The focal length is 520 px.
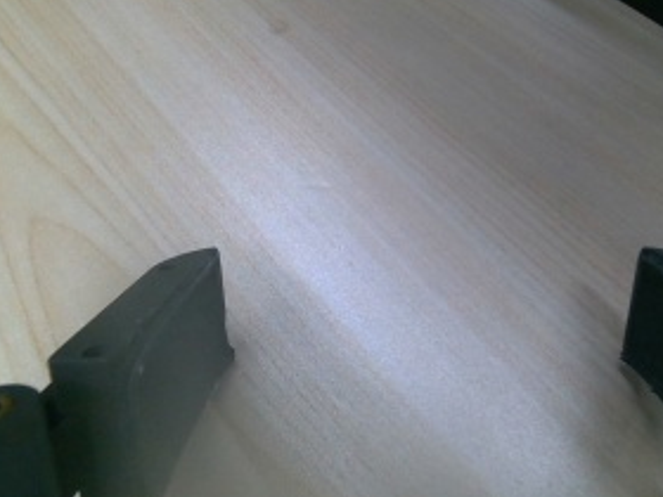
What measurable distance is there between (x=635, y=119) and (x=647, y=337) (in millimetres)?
69

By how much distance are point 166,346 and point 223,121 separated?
81 millimetres

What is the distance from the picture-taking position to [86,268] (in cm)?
11.8

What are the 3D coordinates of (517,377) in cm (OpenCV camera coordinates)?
(3.6, 2.5, 9.7)

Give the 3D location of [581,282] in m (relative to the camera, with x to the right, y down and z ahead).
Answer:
(0.053, 0.007, 0.105)

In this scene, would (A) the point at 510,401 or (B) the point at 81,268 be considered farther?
(B) the point at 81,268

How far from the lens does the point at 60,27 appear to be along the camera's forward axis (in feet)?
0.522

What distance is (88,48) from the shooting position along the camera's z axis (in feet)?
0.504

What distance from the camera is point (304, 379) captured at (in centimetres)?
10.1

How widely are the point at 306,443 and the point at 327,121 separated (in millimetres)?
78

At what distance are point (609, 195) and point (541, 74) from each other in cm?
4.1

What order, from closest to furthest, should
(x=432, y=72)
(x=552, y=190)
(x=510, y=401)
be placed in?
(x=510, y=401) → (x=552, y=190) → (x=432, y=72)

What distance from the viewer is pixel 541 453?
90 mm

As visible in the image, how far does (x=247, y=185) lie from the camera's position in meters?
0.125

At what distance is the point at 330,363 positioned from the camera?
0.336 feet

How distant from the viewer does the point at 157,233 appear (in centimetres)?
12.1

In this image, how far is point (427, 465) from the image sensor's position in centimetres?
9.2

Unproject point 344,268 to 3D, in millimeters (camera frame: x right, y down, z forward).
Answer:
(3, 4, 112)

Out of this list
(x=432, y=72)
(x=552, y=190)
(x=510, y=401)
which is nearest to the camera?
(x=510, y=401)

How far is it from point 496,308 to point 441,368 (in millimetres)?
17

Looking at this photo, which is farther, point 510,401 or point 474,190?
point 474,190

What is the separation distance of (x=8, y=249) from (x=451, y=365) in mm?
101
